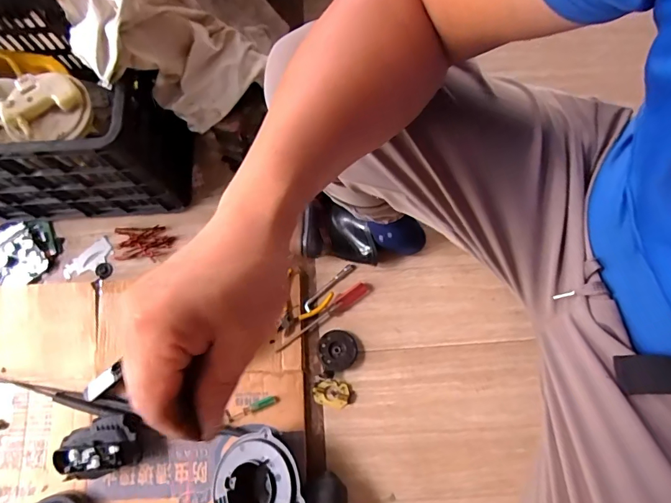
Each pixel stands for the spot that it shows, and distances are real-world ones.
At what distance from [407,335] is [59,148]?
616 mm

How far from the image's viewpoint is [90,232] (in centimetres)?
83.1

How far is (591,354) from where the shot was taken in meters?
0.382

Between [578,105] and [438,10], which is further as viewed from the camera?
[578,105]

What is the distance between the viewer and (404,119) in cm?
32.6

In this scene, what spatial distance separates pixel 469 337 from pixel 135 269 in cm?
63.5

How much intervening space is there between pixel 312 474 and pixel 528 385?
40.0cm

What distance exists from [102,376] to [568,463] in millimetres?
698

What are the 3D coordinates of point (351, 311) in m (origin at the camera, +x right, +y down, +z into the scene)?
(0.030, 0.111, 0.779)

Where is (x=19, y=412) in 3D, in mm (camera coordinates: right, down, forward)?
(-555, 282, 739)

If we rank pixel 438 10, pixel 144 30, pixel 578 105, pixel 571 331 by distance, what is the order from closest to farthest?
pixel 438 10, pixel 571 331, pixel 578 105, pixel 144 30

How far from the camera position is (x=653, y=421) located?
34.9 cm

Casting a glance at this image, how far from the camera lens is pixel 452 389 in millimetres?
742

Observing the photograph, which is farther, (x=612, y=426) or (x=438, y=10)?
(x=612, y=426)

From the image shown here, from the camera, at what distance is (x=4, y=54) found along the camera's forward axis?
810 millimetres

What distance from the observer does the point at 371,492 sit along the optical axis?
2.318ft

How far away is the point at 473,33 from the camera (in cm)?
28.4

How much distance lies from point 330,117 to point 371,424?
608mm

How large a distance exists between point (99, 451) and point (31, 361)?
0.745 feet

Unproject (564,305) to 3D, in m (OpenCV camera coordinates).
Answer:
(0.221, 0.052, 0.406)

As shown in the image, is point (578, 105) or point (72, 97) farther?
point (72, 97)

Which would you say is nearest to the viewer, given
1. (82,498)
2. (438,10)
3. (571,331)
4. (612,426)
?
(438,10)

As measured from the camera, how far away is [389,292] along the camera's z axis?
788 mm
